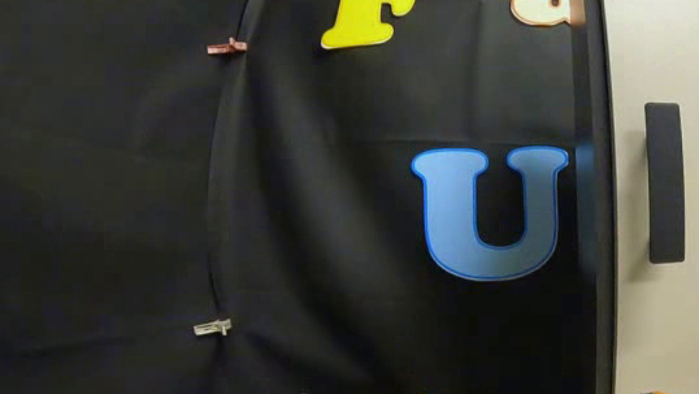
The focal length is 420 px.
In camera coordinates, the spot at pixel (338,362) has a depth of 35.7 inches.
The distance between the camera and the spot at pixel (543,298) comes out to 29.0 inches.
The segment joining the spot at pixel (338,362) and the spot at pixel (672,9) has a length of 37.6 inches.
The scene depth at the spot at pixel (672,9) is 9.6 inches.
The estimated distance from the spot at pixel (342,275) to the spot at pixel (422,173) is 11.8 inches.
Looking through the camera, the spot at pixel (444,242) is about 32.2 inches away.
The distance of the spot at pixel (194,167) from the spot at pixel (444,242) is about 24.2 inches.
